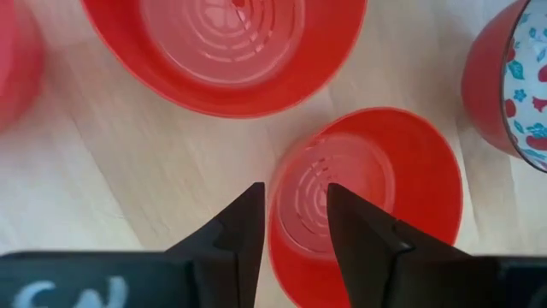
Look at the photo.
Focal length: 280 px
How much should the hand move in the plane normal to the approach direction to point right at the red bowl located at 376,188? You'd move 6.0 cm to the right and 3.3 cm down.
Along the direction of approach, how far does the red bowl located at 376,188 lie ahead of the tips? I'd say 7.4 cm.
